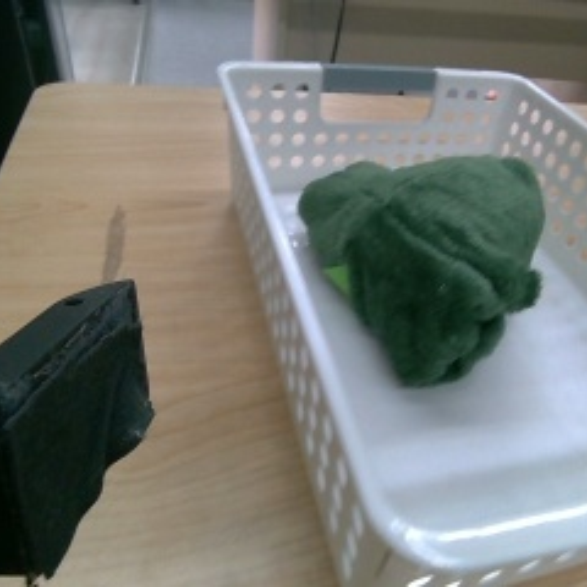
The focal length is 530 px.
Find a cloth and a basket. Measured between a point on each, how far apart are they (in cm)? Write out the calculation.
Cloth: at (429, 260), depth ≈ 21.2 cm
Basket: at (289, 304), depth ≈ 17.3 cm
Difference in the image plane ≈ 5.5 cm
Depth difference = 21.2 - 17.3 = 3.9 cm
Total distance = √(difference in the image plane² + depth difference²) = √(5.5² + 3.9²) = 6.7 cm
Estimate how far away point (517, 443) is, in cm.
23.1
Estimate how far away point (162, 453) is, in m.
0.206
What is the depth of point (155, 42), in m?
2.419
